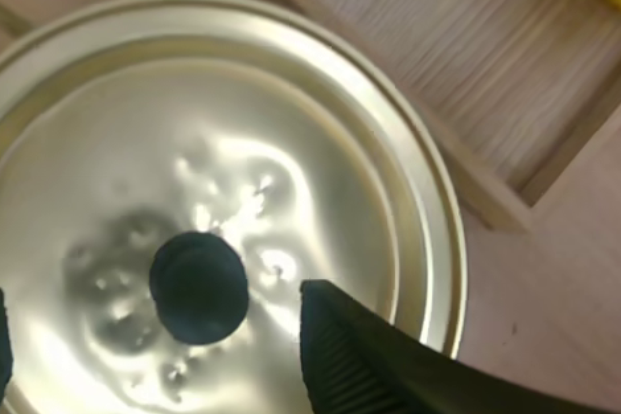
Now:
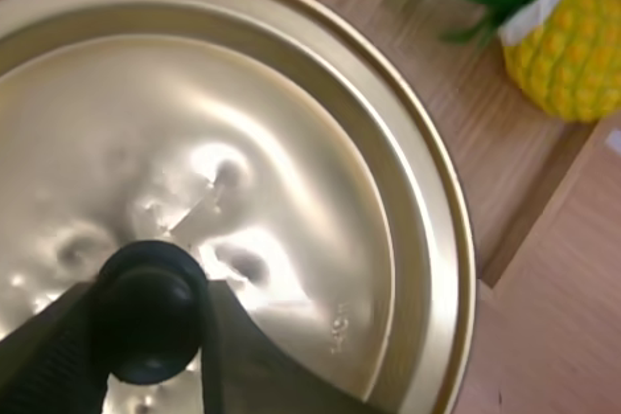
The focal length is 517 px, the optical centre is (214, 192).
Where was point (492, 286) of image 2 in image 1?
[530, 205]
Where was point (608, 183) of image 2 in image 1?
out of view
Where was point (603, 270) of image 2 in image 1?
out of view
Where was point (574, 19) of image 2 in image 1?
out of view
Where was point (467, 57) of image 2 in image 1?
out of view
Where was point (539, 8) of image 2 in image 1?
out of view
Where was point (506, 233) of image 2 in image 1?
[553, 149]
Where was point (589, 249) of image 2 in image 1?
out of view
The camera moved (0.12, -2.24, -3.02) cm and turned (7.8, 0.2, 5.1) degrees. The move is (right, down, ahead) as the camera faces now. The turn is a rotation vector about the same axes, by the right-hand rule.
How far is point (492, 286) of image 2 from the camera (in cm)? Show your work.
Same point in image 1: (530, 205)
Lens distortion: small
Corrected for the turn = (530, 205) rotated by (-7.8, -0.2, -5.1) degrees = (533, 247)
Parallax in x = 533 - 492 = 41 px
Pixels from centre = 533 - 214 = 319 px
Depth = (focal length * move right - pixels from centre * move ahead) / parallax = (517 * 0.12 - 319 * (-3.02)) / 41 = (62.04 - (-963.38)) / 41 = 1025.42 / 41 = 25.0 cm
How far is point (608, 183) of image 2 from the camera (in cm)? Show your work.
Same point in image 1: out of view, so can't triangulate
Estimated depth ~ 28.2 cm
